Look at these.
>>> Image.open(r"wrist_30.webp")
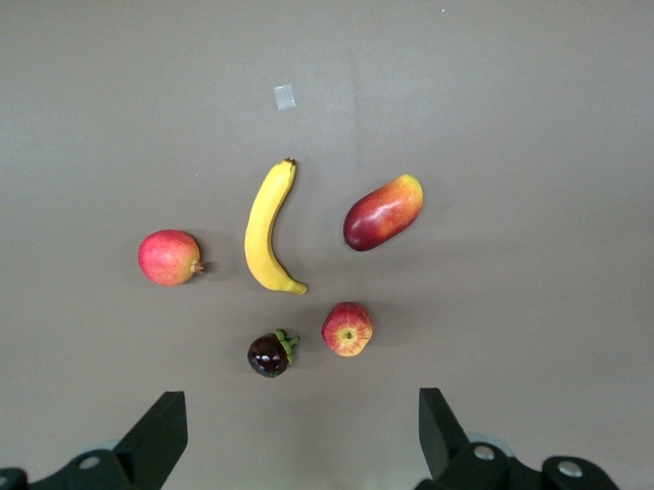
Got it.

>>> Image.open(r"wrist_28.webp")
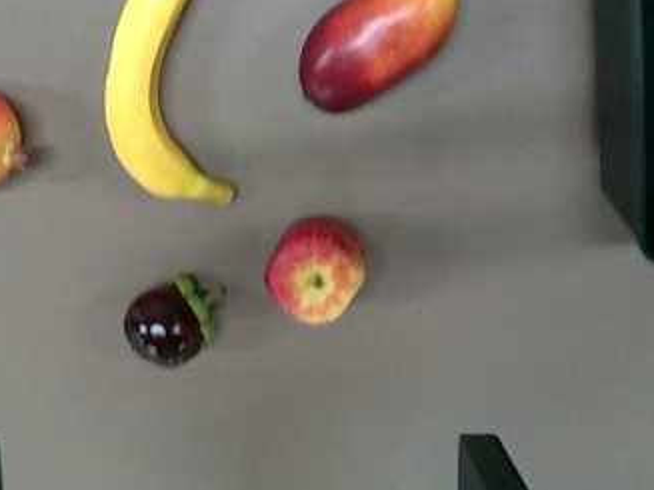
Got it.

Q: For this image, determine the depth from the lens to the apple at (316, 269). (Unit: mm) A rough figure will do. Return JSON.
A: {"value_mm": 525}
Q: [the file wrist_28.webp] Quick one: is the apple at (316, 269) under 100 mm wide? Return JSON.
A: {"value": true}
